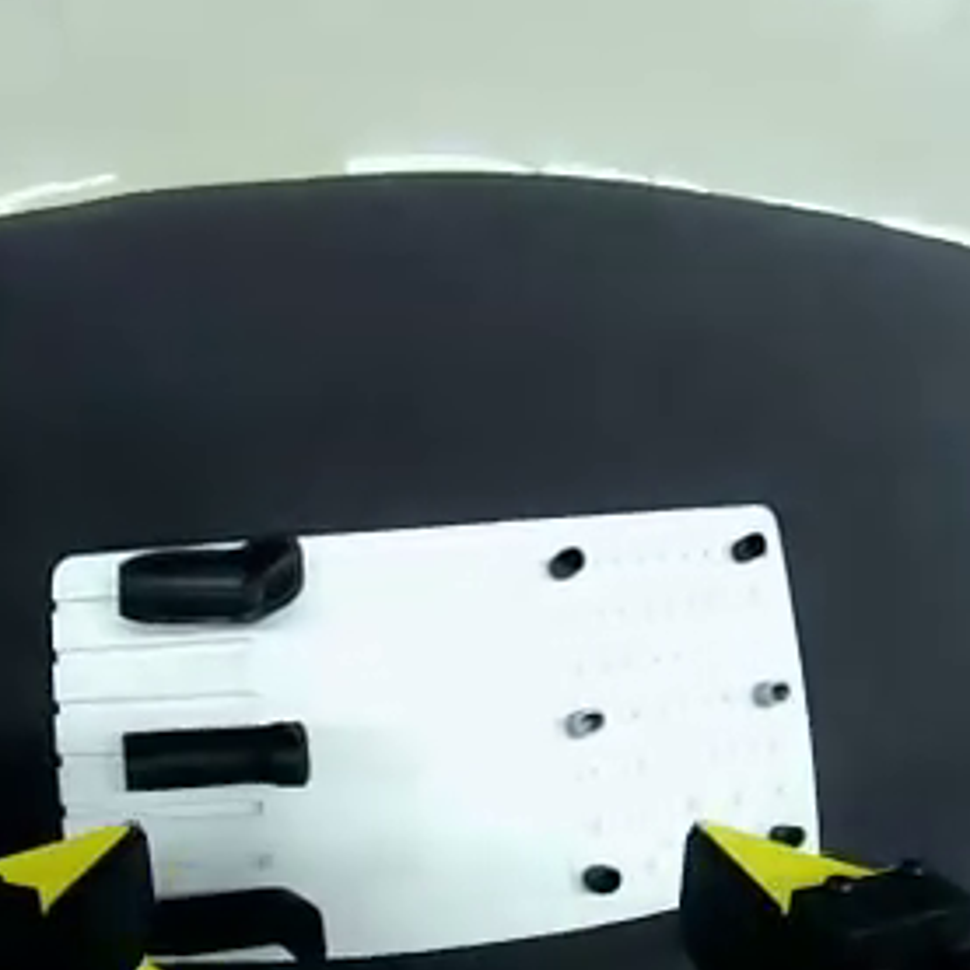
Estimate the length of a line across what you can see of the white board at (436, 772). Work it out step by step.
Actual size ≈ 15.6 cm
Endpoints: (416, 528), (450, 944)
Size in the image = √((450 − 416)² + (944 − 528)²) = 417 px
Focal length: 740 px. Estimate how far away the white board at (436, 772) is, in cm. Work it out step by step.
Depth = focal length × actual size / size in the image = 740 × 15.6 / 417 = 27.7 cm
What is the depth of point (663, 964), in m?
0.255
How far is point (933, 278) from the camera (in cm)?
35.5
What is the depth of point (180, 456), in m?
0.284
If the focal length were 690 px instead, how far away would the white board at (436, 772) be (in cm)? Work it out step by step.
Depth = focal length × actual size / size in the image = 690 × 15.6 / 417 = 25.8 cm
